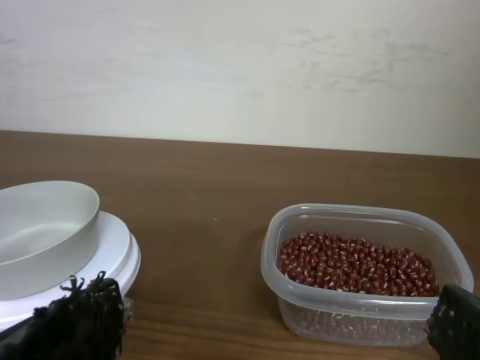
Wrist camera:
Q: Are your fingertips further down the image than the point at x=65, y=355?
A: No.
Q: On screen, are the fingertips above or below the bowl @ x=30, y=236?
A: The fingertips appear below the bowl @ x=30, y=236 in the image.
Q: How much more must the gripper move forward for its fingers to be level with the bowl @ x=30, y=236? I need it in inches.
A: The bowl @ x=30, y=236 is 7.3 in ahead.
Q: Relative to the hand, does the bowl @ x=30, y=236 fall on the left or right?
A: Left.
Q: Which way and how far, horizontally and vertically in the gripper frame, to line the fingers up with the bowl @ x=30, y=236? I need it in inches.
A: Go 9.6 in to the left and 4.2 in down.
